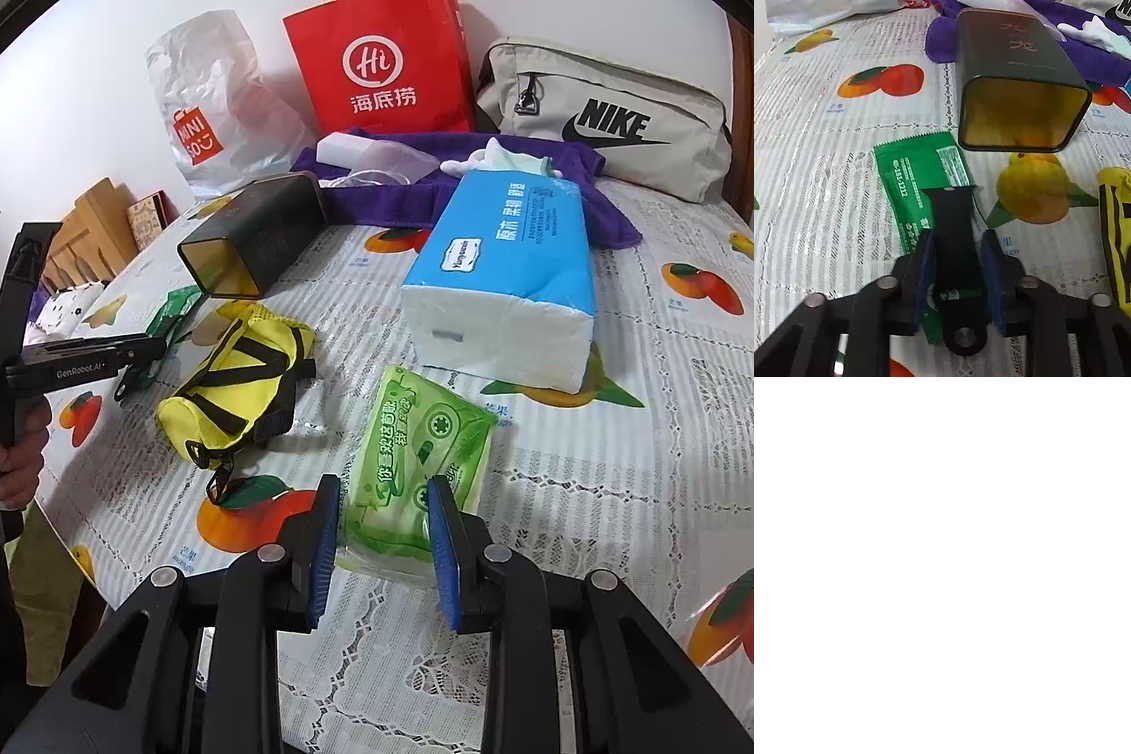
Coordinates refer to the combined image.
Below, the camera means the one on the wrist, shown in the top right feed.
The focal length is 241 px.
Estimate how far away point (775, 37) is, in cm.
28.4
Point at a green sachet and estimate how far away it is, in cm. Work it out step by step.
Position in the image: (918, 170)
Edges: (889, 200), (968, 176)
Size in pixels = sqrt((968 - 889)^2 + (200 - 176)^2) = 83 px
Actual size ≈ 5.0 cm
Depth = focal length * actual size / size in pixels = 241 * 5.0 / 83 = 14.5 cm
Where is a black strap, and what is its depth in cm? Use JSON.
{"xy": [953, 217], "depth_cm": 13.1}
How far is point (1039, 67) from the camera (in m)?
0.124
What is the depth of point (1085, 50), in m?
0.211
